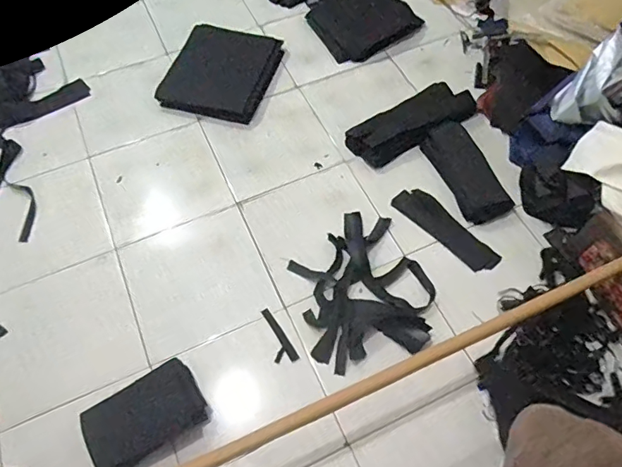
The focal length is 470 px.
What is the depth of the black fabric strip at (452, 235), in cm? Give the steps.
Edge pixels: (401, 192), (494, 267)
Physical size: about 38.1 cm
Apparent size = sqrt((494 - 401)^2 + (267 - 192)^2) = 119 px
Distance from the camera = focal length * physical size / apparent size = 470 * 38.1 / 119 = 150.5 cm
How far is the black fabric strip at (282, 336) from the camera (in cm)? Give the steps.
Edge pixels: (261, 310), (292, 362)
Physical size: about 16.9 cm
Apparent size = sqrt((292 - 261)^2 + (362 - 310)^2) = 61 px
Distance from the camera = focal length * physical size / apparent size = 470 * 16.9 / 61 = 130.2 cm
